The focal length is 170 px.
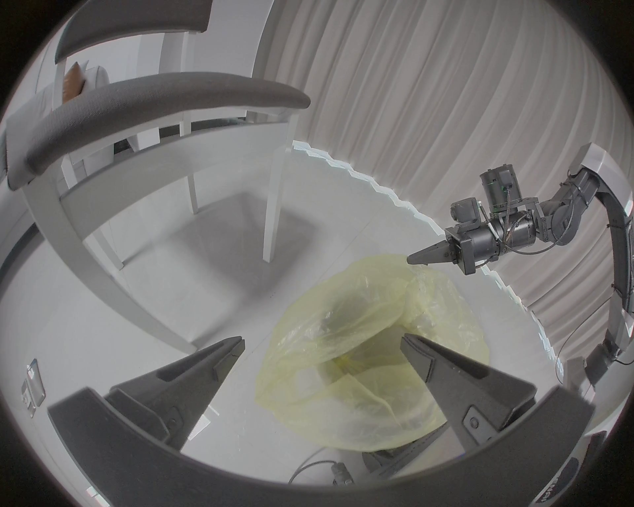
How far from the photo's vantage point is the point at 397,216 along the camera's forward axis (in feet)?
3.396

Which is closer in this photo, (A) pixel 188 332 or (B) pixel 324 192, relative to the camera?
(A) pixel 188 332

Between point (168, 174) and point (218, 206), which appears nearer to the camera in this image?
point (168, 174)

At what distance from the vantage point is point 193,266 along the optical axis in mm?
439

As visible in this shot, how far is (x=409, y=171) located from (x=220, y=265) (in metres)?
1.314

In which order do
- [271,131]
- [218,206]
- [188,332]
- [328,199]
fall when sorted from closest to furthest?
[271,131]
[188,332]
[218,206]
[328,199]

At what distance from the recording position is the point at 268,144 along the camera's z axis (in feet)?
0.781

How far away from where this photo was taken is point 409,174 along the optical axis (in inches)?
43.14

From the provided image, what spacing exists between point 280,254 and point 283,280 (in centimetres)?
9.8

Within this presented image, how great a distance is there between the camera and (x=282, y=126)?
23.9cm

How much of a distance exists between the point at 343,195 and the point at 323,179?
0.197m

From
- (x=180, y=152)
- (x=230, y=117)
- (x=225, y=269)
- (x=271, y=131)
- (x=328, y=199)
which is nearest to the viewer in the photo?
(x=180, y=152)

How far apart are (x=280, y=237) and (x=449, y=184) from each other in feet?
3.897

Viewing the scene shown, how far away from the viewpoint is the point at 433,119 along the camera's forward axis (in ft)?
2.693

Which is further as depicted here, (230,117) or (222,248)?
(230,117)

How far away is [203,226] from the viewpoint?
0.543 meters

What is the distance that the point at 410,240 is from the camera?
885mm

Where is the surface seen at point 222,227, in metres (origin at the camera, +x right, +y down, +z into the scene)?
(-0.344, -0.097, 0.564)

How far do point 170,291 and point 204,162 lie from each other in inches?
15.96

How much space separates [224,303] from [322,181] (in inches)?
35.81

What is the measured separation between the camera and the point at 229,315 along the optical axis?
39.2 centimetres

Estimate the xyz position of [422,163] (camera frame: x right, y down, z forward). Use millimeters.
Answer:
(717, -624, 976)

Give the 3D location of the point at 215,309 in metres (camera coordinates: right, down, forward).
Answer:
(-0.264, 0.140, 0.388)
